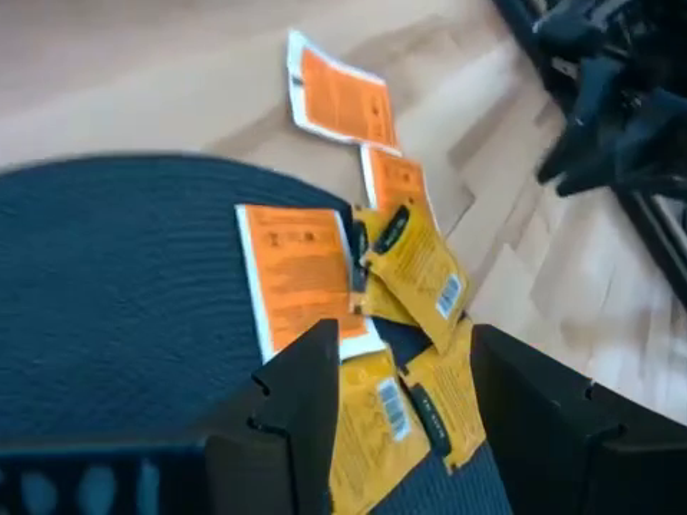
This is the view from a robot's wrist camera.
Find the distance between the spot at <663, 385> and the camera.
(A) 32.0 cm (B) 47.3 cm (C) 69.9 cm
B

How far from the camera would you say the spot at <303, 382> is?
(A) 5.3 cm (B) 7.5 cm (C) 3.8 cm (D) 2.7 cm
B

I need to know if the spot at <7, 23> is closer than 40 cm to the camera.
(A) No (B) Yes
B

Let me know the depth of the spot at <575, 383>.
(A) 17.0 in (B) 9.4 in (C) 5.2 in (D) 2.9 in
D

